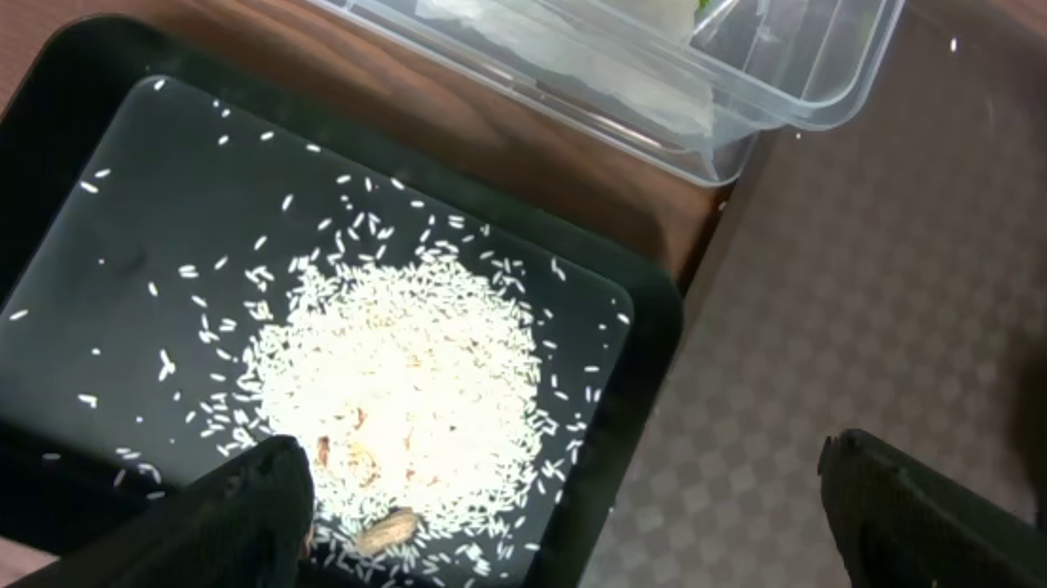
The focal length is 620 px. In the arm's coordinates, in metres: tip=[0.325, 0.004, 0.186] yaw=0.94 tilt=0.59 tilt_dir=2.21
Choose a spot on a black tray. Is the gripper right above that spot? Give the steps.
Black tray: pixel (112, 67)
Where the gripper would land: (476, 364)
Gap right in the picture ≈ -0.155 m
Gap up in the picture ≈ 0.124 m
Picture right, in the arm's axes = (cos(yaw), sin(yaw)) = (cos(0.94), sin(0.94)) = (0.590, 0.808)
Picture up, in the arm's axes = (-sin(yaw), cos(yaw)) = (-0.808, 0.590)
Move = gap right × picture right + gap up × picture up = -0.155 × (0.590, 0.808) + 0.124 × (-0.808, 0.590) = (-0.192, -0.052) m
Target = tip + move = (0.325, 0.004) + (-0.192, -0.052) = (0.133, -0.048) m
Length of the move = √((-0.192)² + (-0.052)²) = 0.199 m
Lined up (within 0.02 m)? 0.199 ≥ 0.02, so no
